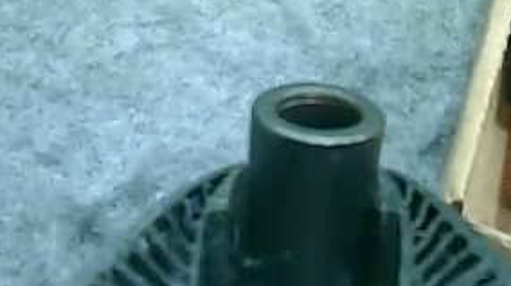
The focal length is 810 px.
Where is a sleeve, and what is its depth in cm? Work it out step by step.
Position in the image: (313, 171)
Endpoints: (233, 214), (377, 224)
Size in pixels = sqrt((377 - 233)^2 + (224 - 214)^2) = 144 px
True size ≈ 2.1 cm
Distance = focal length * true size / size in pixels = 810 * 2.1 / 144 = 11.8 cm
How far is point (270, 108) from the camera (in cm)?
11.9
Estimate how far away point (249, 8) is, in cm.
23.8
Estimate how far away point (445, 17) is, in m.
0.24
